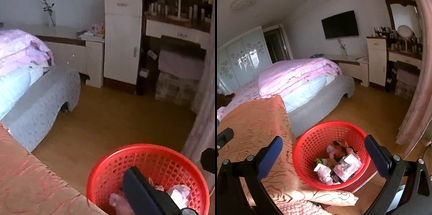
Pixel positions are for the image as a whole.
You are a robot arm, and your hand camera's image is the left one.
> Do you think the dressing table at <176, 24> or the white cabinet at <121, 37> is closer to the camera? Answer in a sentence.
Of the dressing table at <176, 24> and the white cabinet at <121, 37>, the lower depth value goes to the dressing table.
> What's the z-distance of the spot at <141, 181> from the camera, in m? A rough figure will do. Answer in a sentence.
In camera coordinates, the spot at <141, 181> has a depth of 0.10 m.
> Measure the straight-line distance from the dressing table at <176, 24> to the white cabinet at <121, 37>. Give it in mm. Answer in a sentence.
The white cabinet at <121, 37> lies at a distance from the dressing table at <176, 24> of about 418 mm.
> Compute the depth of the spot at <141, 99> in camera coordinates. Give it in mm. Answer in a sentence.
The distance between the lens and the spot at <141, 99> is 1639 mm.
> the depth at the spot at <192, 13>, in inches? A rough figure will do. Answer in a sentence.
The spot at <192, 13> sits 56 in from the camera.
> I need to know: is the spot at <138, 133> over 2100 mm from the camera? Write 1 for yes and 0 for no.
0
